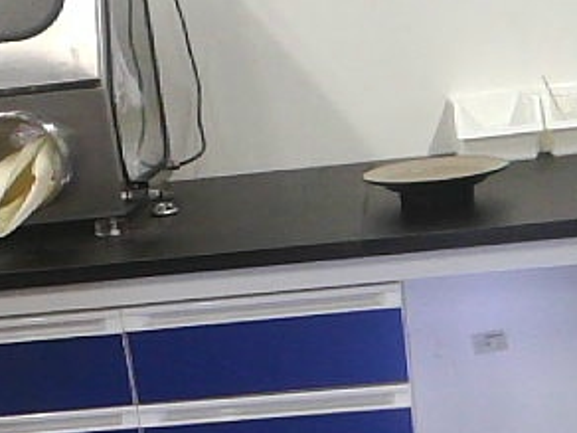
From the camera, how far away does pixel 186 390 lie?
136.7 centimetres

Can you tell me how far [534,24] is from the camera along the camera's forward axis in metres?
1.922

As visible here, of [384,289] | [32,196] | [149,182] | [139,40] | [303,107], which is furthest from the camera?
[303,107]

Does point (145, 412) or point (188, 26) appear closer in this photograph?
point (145, 412)

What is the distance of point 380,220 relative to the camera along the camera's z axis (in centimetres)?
139.5

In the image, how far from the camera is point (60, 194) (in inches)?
58.67

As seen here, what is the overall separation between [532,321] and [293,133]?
2.103ft

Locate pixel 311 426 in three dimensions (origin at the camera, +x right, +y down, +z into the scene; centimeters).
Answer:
(3.2, 29.6, 135.9)

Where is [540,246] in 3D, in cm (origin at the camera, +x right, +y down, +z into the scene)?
(32.8, 3.9, 126.1)

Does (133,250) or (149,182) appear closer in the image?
(133,250)

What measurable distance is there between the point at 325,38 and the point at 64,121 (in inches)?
26.69

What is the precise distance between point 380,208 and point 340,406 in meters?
0.313

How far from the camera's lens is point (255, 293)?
1327 mm

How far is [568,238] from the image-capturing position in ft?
4.114

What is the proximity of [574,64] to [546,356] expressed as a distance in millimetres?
611

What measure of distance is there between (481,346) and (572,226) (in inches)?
19.06

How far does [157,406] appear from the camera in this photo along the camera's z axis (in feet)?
4.512

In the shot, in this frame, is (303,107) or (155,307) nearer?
(155,307)

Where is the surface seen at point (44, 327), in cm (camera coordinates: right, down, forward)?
(-34.2, 15.6, 136.8)

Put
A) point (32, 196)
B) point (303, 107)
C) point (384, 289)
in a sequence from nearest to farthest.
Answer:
point (384, 289)
point (32, 196)
point (303, 107)

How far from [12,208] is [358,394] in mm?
566

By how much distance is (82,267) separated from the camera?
1328 millimetres

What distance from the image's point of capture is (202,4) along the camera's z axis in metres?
1.977
